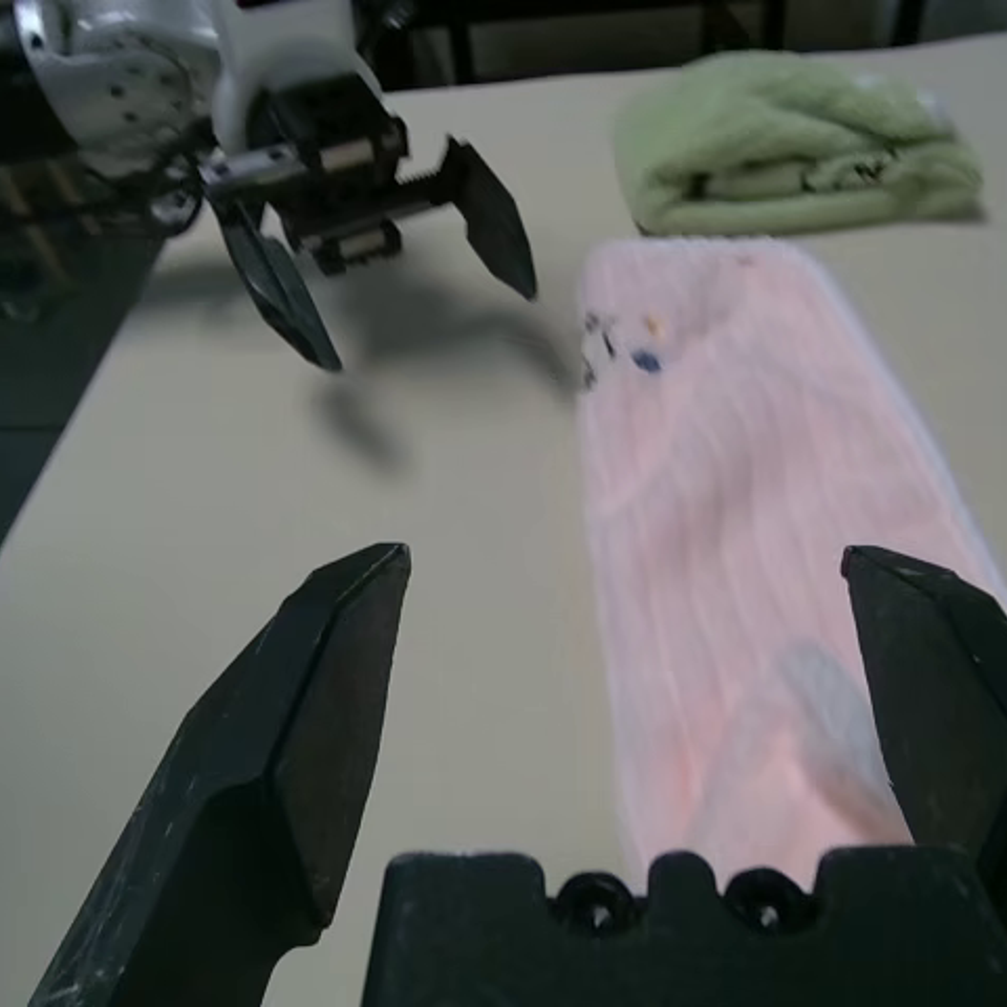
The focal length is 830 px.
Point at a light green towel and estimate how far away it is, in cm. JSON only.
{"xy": [754, 141], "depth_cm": 40.3}
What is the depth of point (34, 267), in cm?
214.3
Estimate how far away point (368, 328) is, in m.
0.360
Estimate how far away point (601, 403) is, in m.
0.313
